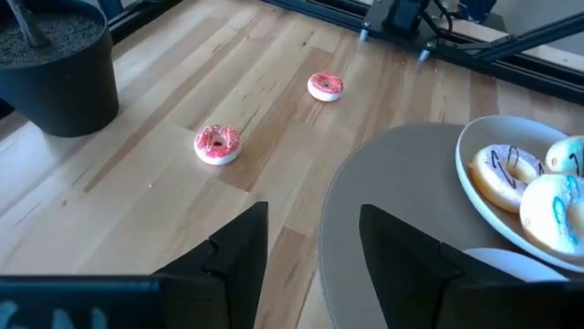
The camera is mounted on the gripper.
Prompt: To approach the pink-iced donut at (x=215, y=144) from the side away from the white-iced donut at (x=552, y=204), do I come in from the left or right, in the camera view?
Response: left

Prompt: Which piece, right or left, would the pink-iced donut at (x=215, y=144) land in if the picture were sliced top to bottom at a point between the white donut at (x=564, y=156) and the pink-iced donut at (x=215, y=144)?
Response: left

